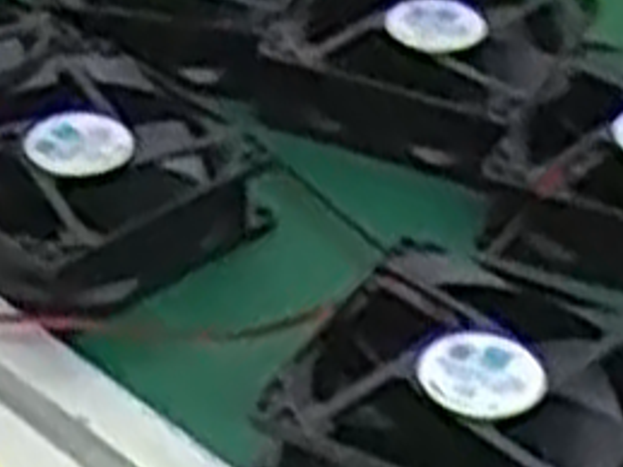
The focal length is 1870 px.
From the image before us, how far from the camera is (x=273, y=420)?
1.394 ft

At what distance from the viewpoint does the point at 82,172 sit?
0.499 metres

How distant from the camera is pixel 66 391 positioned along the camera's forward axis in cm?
45.3

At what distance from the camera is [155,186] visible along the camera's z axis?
49.8 cm

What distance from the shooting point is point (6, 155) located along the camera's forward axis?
0.503 m

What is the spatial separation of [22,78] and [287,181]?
85 mm

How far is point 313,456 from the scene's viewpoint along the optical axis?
423 millimetres

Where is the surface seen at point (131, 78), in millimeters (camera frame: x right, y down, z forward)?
(-52, -45, 535)

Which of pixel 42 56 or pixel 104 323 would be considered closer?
pixel 104 323

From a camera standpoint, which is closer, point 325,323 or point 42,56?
point 325,323

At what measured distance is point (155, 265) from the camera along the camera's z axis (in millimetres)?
492

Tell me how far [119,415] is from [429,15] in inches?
6.92

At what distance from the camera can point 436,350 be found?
438 mm

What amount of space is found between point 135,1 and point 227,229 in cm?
10.1

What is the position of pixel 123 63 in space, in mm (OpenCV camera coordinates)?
(-55, -50, 543)

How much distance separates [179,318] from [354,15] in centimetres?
12.3

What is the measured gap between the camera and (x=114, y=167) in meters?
0.501

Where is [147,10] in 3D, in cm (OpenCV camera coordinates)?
(-5.0, -6.9, 57.2)

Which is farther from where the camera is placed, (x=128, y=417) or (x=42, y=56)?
(x=42, y=56)

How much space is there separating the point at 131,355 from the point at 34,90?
0.089 meters

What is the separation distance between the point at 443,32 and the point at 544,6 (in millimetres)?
34
